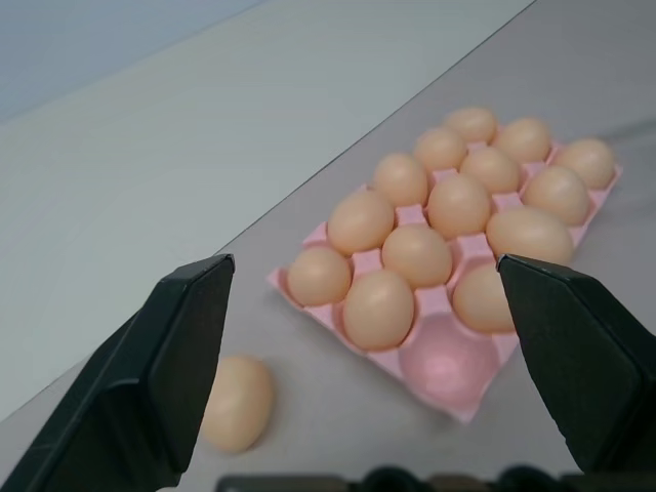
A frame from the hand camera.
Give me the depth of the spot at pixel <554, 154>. 29.8 centimeters.
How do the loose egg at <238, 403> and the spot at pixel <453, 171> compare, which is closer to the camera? The loose egg at <238, 403>.
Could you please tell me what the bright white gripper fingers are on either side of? The gripper fingers are actually black, and they are on either side of the view, with eggs visible between them.
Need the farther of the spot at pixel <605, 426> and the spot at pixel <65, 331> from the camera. The spot at pixel <65, 331>.
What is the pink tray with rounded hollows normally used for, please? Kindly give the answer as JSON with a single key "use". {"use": "holding and protecting eggs"}
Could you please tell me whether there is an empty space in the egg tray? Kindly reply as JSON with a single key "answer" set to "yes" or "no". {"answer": "yes"}
